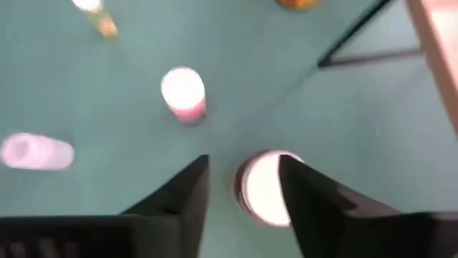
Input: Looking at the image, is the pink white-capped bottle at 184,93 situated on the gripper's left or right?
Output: That's left.
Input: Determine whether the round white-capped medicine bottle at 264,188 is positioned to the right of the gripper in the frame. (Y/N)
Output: Y.
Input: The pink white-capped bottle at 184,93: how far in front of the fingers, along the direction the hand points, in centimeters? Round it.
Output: Something like 11 centimeters.
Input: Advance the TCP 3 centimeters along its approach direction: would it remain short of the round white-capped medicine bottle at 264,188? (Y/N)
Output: Y.
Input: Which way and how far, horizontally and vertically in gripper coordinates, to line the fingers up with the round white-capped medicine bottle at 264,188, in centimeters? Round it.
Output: You'd move 1 centimeter right and 4 centimeters down.
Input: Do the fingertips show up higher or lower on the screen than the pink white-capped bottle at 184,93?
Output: In the photo, the fingertips appear lower than the pink white-capped bottle at 184,93.
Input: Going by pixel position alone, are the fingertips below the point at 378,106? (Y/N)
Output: Y.
